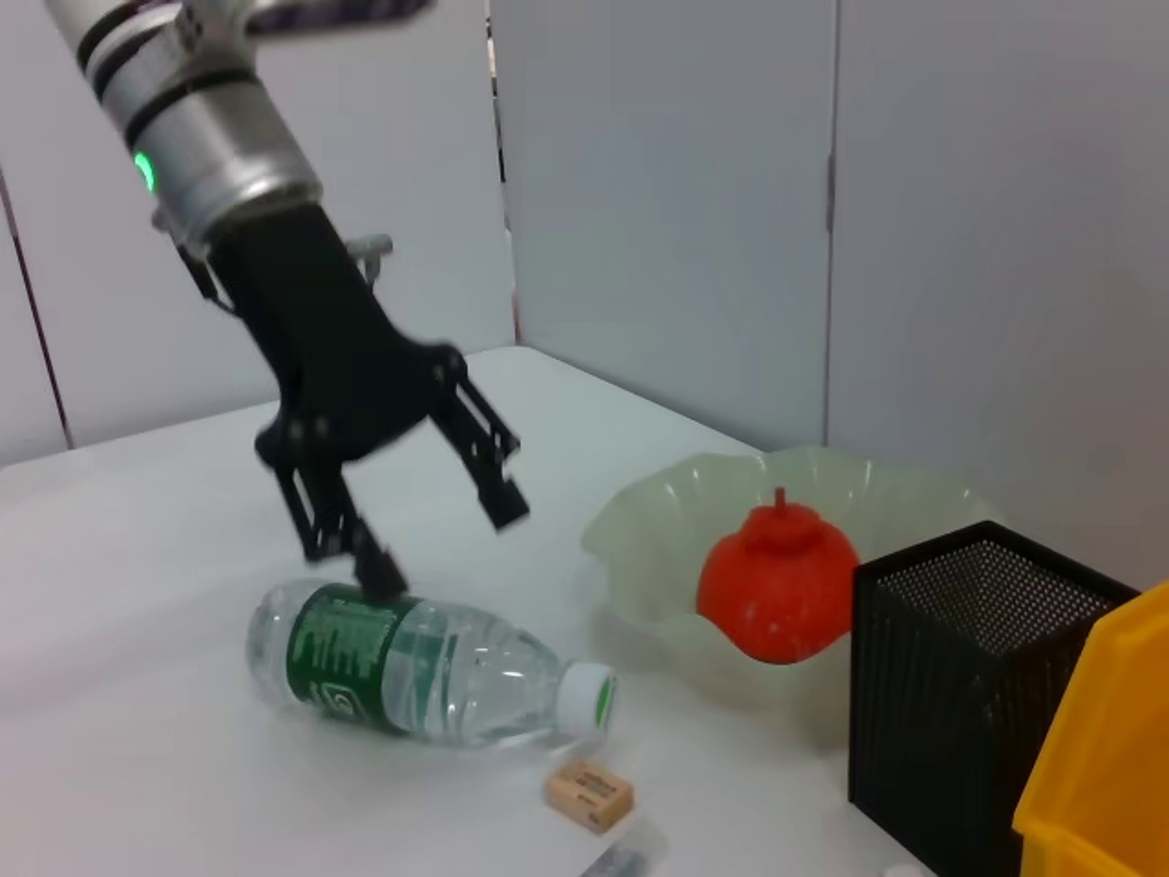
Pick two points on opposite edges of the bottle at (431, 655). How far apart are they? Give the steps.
Actual span ≈ 6.3 cm
Edges: (416, 741), (442, 601)
Span in the image = √((442 − 416)² + (741 − 601)²) = 142 px
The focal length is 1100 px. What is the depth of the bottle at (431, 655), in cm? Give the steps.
Distance = focal length × actual span / span in the image = 1100 × 6.3 / 142 = 48.8 cm
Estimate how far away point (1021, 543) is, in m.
0.433
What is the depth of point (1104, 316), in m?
0.569
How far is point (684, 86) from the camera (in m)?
0.780
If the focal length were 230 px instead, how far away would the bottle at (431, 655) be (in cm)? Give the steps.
Distance = focal length × actual span / span in the image = 230 × 6.3 / 142 = 10.2 cm
